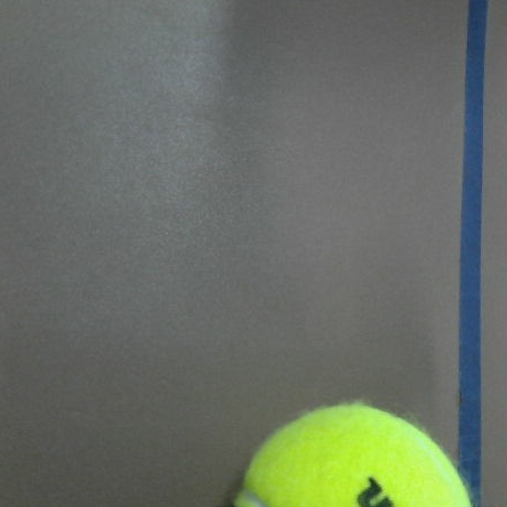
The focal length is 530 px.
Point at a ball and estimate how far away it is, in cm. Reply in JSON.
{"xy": [346, 463], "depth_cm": 13.6}
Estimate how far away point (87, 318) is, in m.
0.171
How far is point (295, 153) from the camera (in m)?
0.210
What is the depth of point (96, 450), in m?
0.163
